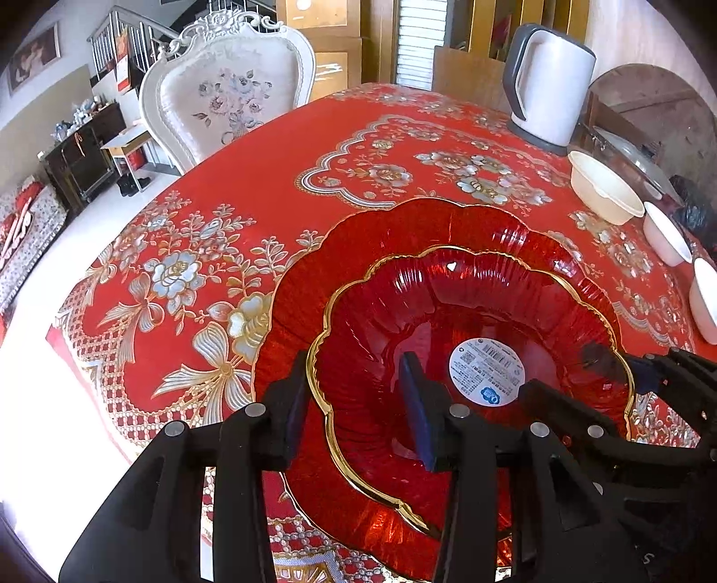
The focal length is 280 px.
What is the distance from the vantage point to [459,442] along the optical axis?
66 mm

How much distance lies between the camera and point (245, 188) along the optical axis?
0.838 ft

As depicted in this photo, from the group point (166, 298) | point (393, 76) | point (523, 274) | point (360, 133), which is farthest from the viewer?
point (393, 76)

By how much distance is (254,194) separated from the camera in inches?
9.73

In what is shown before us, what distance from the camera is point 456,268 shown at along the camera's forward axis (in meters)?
0.158

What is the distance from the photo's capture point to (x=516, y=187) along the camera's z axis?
0.269m

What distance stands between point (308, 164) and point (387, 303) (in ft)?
0.695

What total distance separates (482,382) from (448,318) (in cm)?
4.2

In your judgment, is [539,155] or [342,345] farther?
[539,155]

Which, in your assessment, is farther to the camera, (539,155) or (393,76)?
(393,76)

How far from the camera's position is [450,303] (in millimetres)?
157

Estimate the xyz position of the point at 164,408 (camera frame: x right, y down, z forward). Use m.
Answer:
(-0.116, 0.070, 0.129)

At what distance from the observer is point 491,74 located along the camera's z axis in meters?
0.648

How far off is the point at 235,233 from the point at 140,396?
14.9cm

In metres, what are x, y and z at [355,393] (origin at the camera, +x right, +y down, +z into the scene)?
(0.000, 0.044, 0.117)

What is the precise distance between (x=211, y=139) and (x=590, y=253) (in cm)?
80.6

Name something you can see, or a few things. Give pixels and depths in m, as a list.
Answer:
- bowl [471,340]: 0.145 m
- plate [304,314]: 0.124 m

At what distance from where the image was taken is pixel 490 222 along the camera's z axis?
157 millimetres
